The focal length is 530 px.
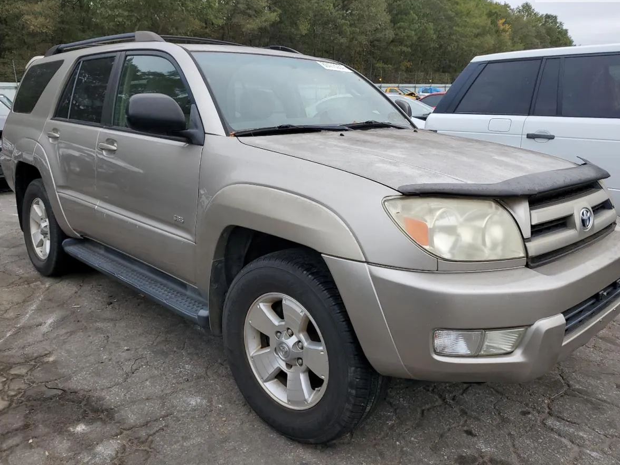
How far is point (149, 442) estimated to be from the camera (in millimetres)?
2338

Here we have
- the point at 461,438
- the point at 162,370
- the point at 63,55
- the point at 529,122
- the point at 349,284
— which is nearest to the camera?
the point at 349,284

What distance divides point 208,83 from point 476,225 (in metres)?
1.63

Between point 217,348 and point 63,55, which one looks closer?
point 217,348

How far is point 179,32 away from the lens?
3261cm

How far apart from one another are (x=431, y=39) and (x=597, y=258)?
71.0 metres

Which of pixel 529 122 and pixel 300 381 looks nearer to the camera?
pixel 300 381

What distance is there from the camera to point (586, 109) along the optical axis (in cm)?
466

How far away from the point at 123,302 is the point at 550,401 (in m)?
2.90

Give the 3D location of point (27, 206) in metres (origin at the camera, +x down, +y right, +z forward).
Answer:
(-0.21, -2.34, 4.44)

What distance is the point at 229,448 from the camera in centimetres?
229

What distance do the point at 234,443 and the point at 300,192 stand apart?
1133 millimetres

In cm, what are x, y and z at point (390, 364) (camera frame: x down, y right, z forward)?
(48, 29, 192)

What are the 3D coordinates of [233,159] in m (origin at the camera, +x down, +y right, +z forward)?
(-0.34, -0.35, 2.44)

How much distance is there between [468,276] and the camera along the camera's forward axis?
6.04 ft

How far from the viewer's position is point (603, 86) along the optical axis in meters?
4.62

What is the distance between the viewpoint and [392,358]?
1.91 m

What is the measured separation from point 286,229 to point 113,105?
1.87 metres

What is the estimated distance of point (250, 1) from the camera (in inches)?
1504

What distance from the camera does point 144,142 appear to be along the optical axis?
9.73 feet

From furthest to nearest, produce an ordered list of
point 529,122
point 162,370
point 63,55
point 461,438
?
point 529,122 > point 63,55 > point 162,370 > point 461,438

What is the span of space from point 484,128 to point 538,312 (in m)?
3.74

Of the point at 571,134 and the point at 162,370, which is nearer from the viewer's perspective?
the point at 162,370
